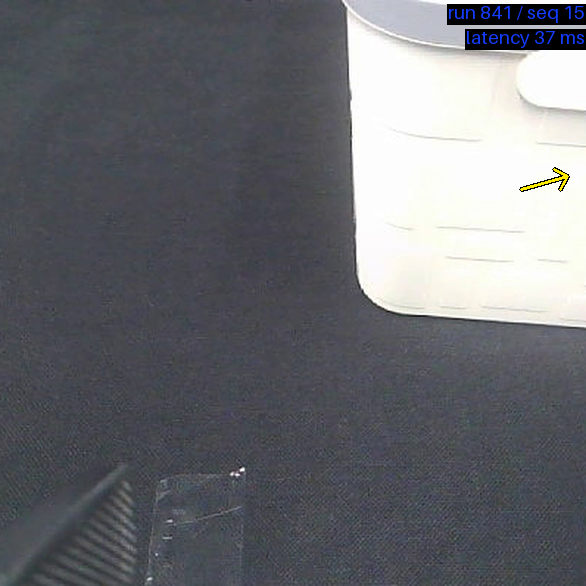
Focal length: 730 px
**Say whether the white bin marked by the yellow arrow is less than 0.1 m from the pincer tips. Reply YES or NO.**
NO

